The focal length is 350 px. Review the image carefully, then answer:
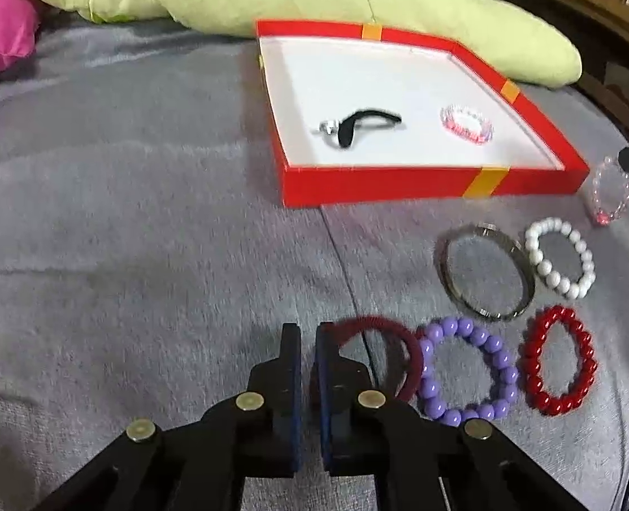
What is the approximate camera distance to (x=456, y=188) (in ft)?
0.692

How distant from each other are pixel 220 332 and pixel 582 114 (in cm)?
61.8

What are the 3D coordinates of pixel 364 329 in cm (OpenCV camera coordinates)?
(2.3, 3.3, 15.4)

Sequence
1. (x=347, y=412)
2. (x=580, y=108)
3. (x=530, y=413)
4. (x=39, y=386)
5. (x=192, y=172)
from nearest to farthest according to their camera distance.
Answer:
1. (x=347, y=412)
2. (x=39, y=386)
3. (x=530, y=413)
4. (x=192, y=172)
5. (x=580, y=108)

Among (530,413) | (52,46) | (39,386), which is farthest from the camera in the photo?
(52,46)

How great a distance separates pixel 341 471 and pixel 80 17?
1.763 ft

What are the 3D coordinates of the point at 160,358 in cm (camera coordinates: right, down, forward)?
(-6.5, 4.5, 13.3)

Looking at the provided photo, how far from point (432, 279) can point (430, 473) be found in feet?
0.430

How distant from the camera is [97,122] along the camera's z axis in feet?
0.763

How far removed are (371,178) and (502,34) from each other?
0.400 meters

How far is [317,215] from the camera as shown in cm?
19.6

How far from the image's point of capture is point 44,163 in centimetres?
19.6

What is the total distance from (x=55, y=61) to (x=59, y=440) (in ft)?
1.536

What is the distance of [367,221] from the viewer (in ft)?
0.645

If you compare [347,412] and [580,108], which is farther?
[580,108]

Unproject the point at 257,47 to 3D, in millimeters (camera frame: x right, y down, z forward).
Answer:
(-64, -238, 344)

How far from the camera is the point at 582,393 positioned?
13.7cm

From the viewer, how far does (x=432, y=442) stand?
66 millimetres

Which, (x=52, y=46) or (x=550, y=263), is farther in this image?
(x=52, y=46)

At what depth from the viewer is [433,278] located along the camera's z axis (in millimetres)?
177

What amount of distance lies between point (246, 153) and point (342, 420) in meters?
0.191

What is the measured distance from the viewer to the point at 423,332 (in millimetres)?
156

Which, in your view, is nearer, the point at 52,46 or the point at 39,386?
the point at 39,386
